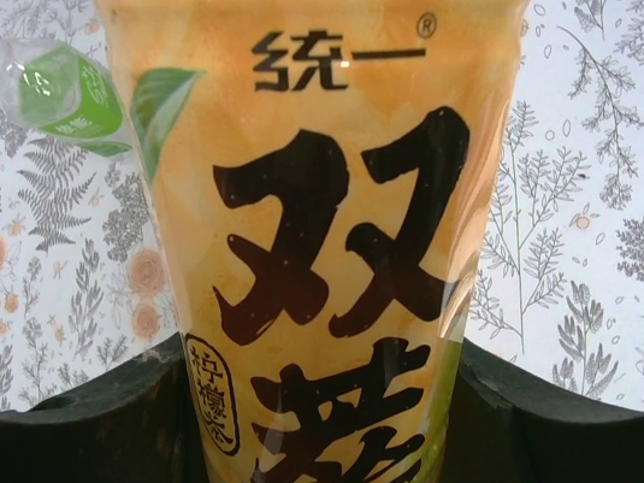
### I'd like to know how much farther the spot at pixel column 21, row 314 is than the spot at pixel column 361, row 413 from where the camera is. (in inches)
14.8 inches

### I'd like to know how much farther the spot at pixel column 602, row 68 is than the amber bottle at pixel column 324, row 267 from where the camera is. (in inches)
10.0 inches

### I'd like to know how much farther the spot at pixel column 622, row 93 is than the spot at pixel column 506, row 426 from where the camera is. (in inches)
9.3 inches

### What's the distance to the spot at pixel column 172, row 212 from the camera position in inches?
2.5 inches

